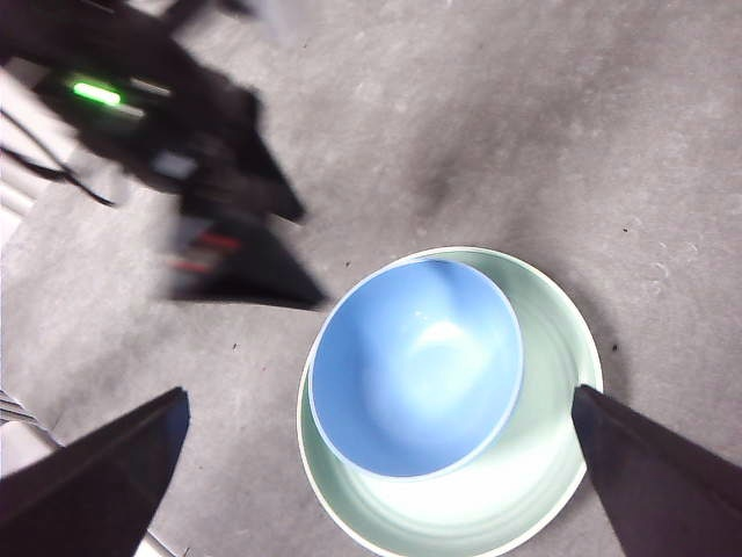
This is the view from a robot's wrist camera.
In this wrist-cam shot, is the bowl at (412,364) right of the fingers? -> Yes
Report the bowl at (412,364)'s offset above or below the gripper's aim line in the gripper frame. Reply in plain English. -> The gripper's vertical error to the bowl at (412,364), expressed in its own frame, is 0.118 m down.
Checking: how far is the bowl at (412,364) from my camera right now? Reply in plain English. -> The distance between the lens and the bowl at (412,364) is 0.366 m.
